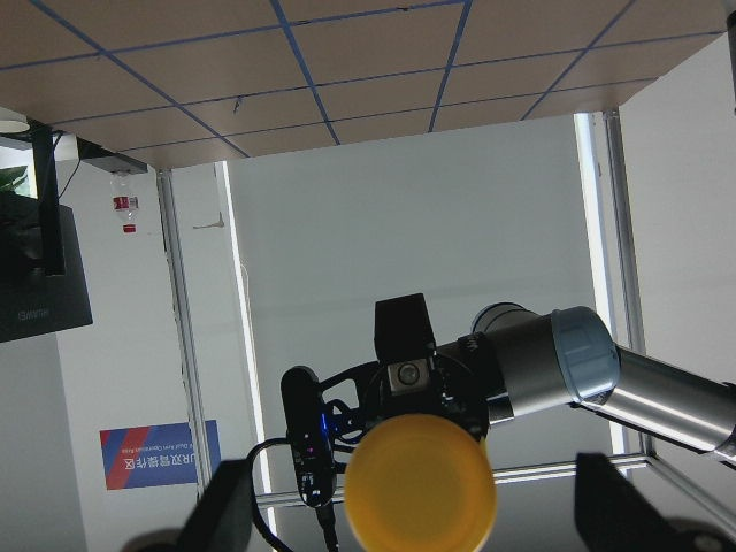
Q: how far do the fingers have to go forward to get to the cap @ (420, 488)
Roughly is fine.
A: About 0.01 m.
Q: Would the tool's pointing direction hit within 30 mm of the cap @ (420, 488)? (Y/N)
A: Y.
